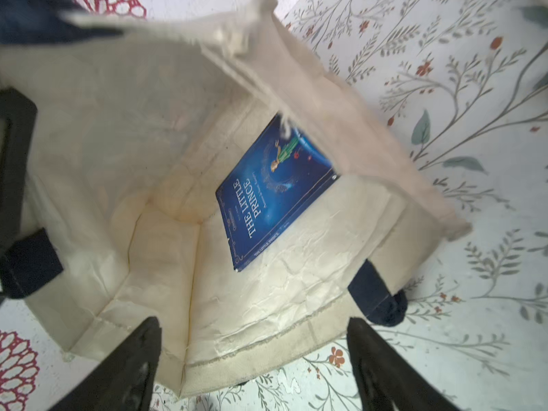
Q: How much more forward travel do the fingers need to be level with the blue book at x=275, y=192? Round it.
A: About 8 inches
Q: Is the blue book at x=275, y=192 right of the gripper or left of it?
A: Right
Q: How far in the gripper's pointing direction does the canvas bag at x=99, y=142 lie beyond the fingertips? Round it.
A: About 6 inches
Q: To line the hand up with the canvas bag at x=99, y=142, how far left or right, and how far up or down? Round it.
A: 6 inches left, 2 inches up
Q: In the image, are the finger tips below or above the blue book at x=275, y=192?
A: Below
